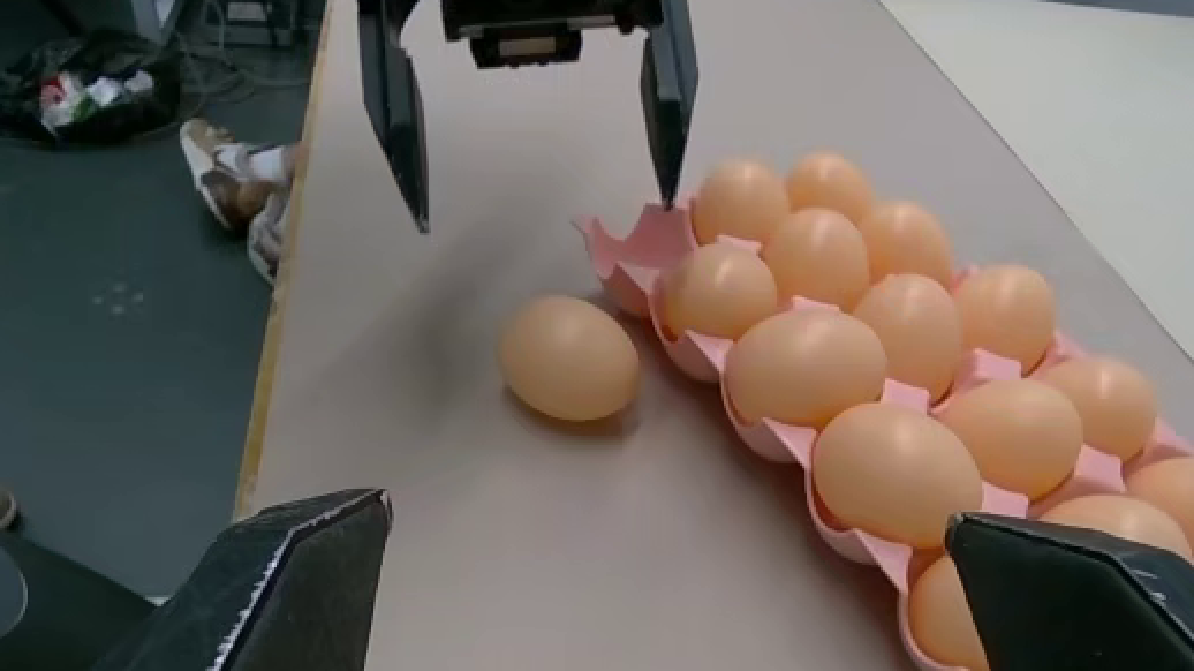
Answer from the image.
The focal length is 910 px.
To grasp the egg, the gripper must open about 5 centimeters.
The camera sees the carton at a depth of 35 centimeters.
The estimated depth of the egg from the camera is 29 centimeters.
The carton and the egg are 8 centimeters apart.
